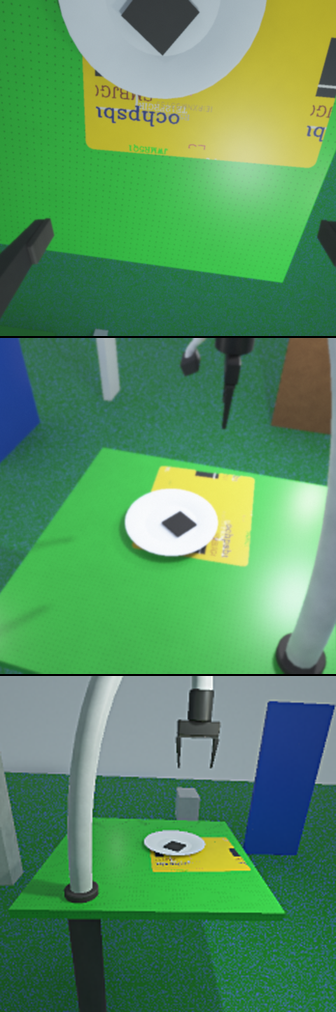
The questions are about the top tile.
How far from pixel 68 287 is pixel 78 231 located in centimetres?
102.8

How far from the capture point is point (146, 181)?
1.491ft

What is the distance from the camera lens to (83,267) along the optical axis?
52.17 inches

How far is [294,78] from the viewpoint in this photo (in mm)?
382

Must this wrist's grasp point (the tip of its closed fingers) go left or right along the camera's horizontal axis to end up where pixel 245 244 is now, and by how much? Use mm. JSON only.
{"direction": "right", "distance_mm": 120}

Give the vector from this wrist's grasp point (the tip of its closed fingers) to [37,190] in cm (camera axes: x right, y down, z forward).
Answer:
(-20.4, 1.3, 35.7)

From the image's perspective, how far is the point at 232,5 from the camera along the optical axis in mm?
345

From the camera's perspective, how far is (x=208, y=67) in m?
0.370

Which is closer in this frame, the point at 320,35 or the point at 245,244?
the point at 320,35

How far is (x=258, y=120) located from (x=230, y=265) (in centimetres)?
25.2

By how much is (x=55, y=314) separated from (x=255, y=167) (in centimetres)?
138.9

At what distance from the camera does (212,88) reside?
393mm

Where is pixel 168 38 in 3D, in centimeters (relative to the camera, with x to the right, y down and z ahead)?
(0.1, -15.2, 36.1)

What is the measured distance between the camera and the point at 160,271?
131.7 cm

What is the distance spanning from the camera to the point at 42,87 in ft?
1.327

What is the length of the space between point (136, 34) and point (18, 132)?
0.699 ft

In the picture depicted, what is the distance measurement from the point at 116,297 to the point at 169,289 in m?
0.247

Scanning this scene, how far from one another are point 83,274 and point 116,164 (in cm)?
105.5

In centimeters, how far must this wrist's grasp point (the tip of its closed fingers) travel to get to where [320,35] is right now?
35.4

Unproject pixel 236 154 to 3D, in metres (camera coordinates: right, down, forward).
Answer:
(0.098, -0.018, 0.429)

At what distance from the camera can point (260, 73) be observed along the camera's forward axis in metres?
0.382

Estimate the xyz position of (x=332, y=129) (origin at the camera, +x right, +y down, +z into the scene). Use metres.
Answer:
(0.224, -0.053, 0.407)
